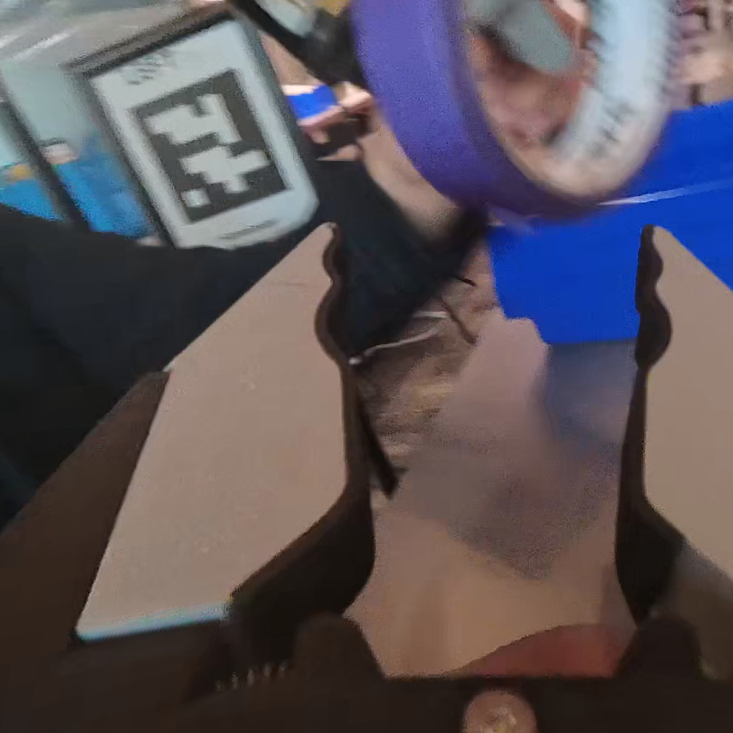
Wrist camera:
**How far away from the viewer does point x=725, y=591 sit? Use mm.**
61 mm

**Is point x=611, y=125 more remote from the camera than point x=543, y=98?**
no

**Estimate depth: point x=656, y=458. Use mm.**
74 mm

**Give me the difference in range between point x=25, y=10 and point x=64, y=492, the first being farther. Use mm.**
4030 mm

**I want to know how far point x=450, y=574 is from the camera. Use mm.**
320 mm

